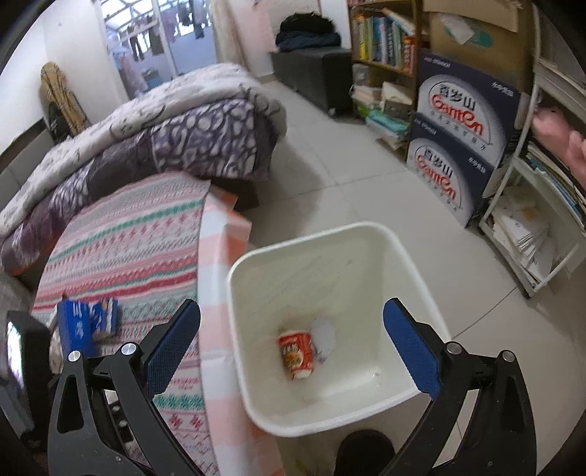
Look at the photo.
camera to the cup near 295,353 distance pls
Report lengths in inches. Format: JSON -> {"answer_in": 15.7}
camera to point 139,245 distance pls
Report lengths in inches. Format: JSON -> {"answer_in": 12.9}
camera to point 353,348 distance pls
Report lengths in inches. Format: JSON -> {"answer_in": 16.3}
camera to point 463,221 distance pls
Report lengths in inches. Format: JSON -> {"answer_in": 22.6}
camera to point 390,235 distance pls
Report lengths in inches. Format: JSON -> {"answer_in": 10.9}
